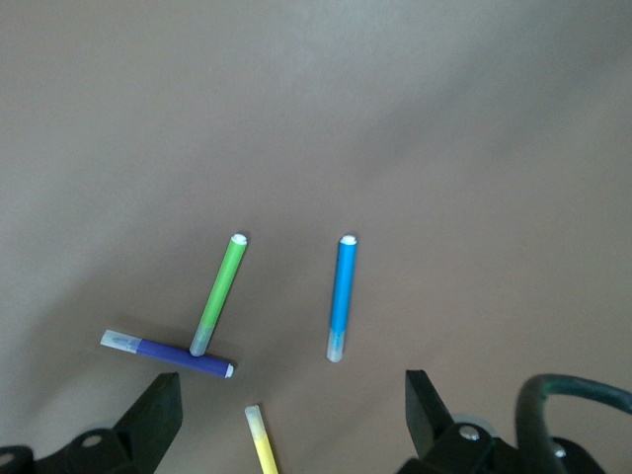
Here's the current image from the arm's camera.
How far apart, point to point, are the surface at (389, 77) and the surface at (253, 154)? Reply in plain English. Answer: A straight line from the surface at (389, 77) to the surface at (253, 154) would be 14.0 cm long.
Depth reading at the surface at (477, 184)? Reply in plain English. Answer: From where the picture was taken, the surface at (477, 184) is about 36.9 cm away.
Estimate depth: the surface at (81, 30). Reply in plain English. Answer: The camera is separated from the surface at (81, 30) by 31.5 cm.
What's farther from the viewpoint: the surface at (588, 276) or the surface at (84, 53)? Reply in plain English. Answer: In this photo, of the surface at (588, 276) and the surface at (84, 53), the more distant one is the surface at (588, 276).
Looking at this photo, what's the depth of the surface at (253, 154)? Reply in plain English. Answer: From where the picture was taken, the surface at (253, 154) is about 34.9 cm away.
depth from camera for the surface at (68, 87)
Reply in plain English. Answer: The camera sees the surface at (68, 87) at a depth of 32.5 cm.
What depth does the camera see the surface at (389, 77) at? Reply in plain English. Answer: The distance from the camera to the surface at (389, 77) is 33.9 cm.
